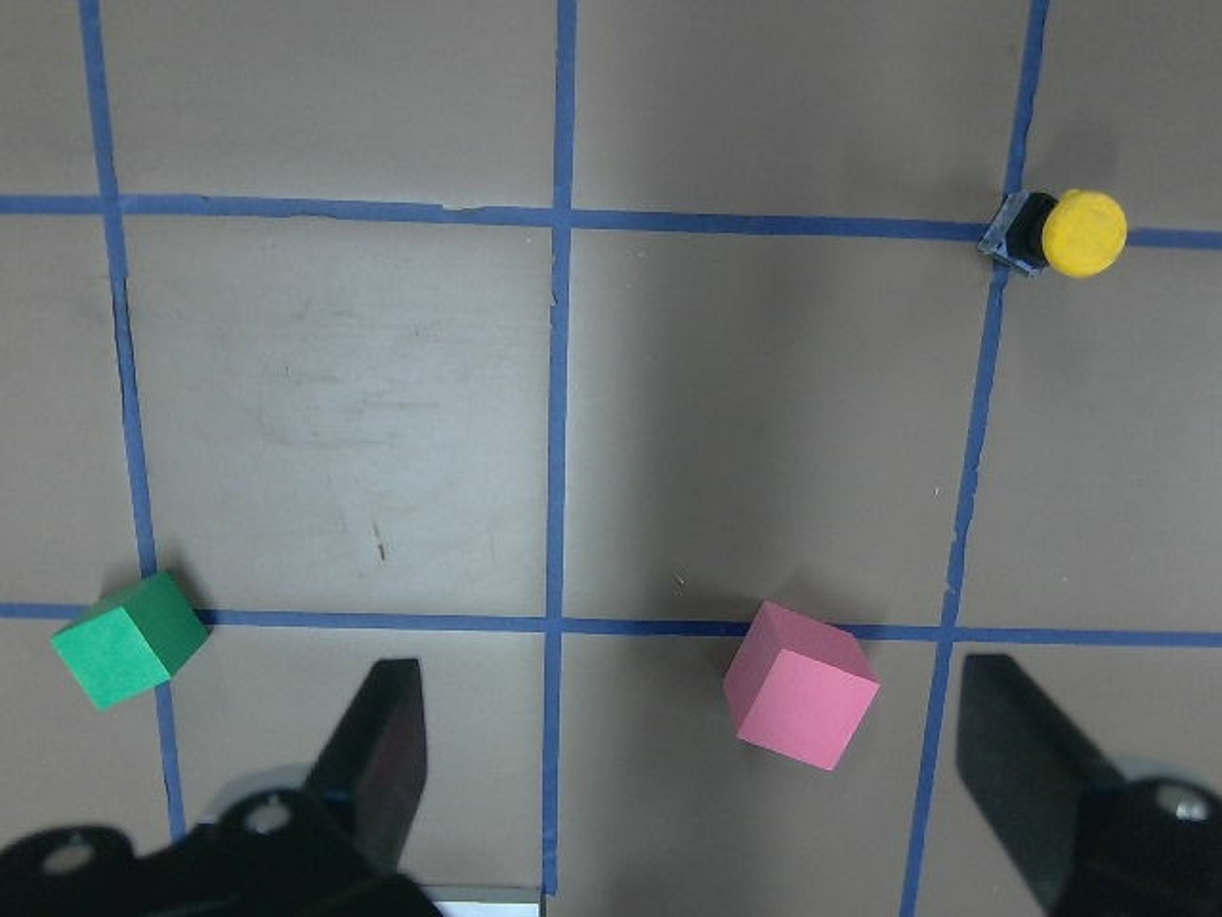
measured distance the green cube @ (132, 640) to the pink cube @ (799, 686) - 14.1 in
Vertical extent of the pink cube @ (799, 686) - 2.5 in
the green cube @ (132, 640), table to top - 2.1 in
